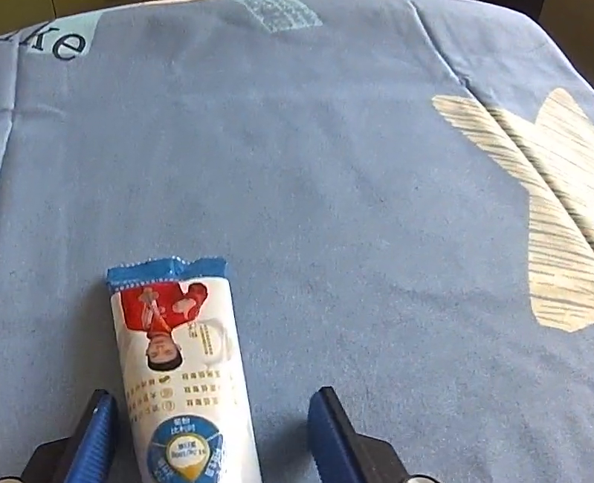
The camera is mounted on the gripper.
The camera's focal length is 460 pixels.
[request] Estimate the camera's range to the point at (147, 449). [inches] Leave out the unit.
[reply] 3.6
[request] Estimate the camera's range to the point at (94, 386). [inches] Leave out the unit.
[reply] 4.7
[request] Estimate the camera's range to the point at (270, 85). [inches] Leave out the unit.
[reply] 9.1
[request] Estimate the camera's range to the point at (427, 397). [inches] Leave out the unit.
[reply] 5.2
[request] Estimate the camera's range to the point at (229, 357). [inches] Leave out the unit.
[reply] 4.5
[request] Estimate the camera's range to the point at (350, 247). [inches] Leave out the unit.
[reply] 6.6
